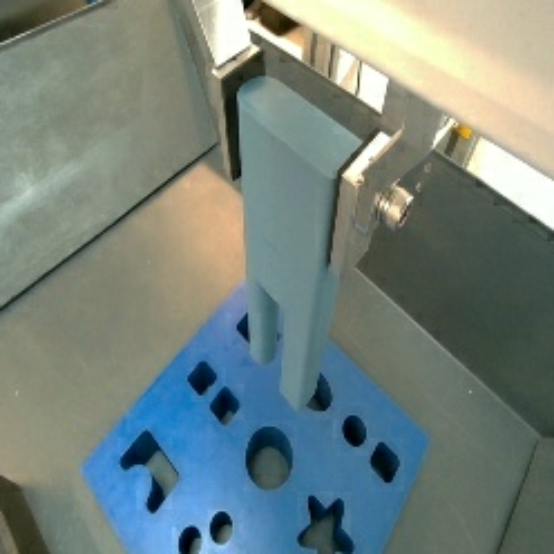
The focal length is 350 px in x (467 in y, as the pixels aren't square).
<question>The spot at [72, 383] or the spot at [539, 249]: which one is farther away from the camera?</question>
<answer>The spot at [72, 383] is further away.</answer>
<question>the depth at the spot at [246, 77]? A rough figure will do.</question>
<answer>Approximately 0.13 meters.</answer>
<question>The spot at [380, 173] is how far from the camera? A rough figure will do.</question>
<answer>Close to 0.11 meters.</answer>
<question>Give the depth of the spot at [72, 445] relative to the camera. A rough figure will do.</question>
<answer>It's 0.36 meters away.</answer>
